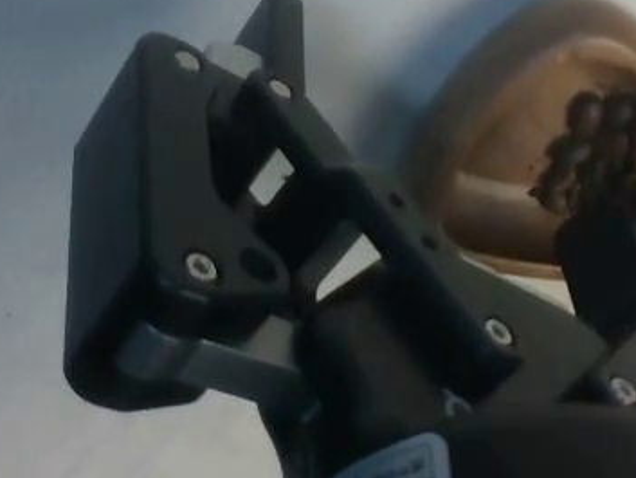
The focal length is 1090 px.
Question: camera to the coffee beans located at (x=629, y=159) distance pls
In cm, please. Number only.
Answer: 29.1

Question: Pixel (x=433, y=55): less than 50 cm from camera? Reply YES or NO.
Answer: YES.

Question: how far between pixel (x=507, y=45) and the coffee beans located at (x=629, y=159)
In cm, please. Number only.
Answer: 5.4

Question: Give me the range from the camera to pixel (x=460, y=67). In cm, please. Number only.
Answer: 27.3

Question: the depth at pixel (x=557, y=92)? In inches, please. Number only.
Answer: 11.1

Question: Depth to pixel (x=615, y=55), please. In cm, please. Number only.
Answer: 25.8

